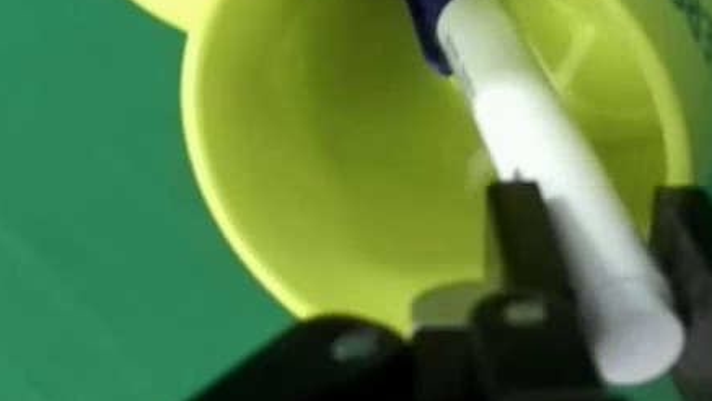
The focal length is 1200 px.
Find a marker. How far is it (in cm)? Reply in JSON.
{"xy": [470, 36], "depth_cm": 21.3}
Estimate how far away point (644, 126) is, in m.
0.24
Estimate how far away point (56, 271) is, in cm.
37.2
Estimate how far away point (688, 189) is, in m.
0.16
